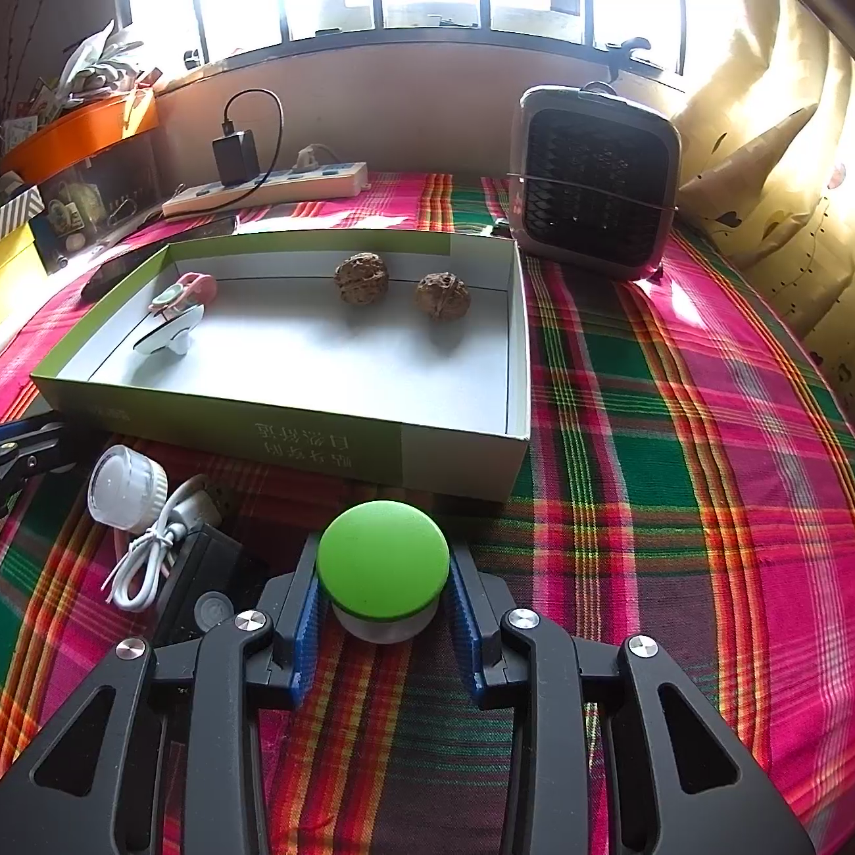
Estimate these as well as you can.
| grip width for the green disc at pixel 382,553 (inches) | 1.3 |
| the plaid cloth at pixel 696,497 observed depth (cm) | 12.9 |
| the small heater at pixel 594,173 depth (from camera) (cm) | 18.5 |
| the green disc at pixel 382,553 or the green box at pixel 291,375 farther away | green box |
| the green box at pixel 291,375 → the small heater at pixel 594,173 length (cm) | 22.1 |
